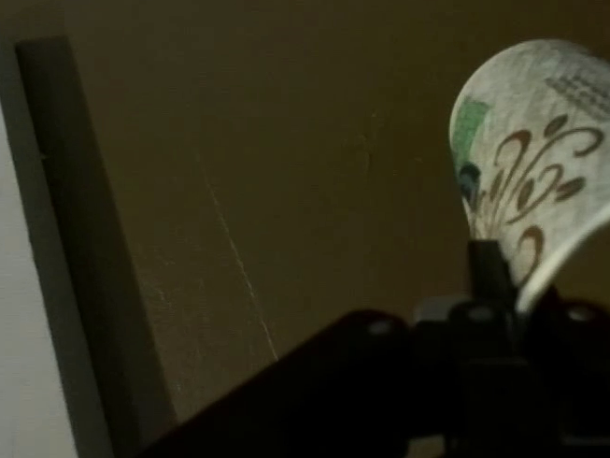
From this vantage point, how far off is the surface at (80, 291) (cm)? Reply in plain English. The camera is separated from the surface at (80, 291) by 43.6 centimeters.
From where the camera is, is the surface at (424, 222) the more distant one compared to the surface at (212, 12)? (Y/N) N
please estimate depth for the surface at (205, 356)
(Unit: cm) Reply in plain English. The surface at (205, 356) appears at a camera distance of 39.6 centimeters.
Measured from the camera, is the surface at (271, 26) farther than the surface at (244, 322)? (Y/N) Y
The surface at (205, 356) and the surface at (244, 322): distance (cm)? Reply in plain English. From the surface at (205, 356) to the surface at (244, 322) it is 2.9 centimeters.
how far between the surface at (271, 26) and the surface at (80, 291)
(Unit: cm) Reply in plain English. Measured point to point, the surface at (271, 26) and the surface at (80, 291) are 22.7 centimeters apart.
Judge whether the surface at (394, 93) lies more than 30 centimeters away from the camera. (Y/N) Y
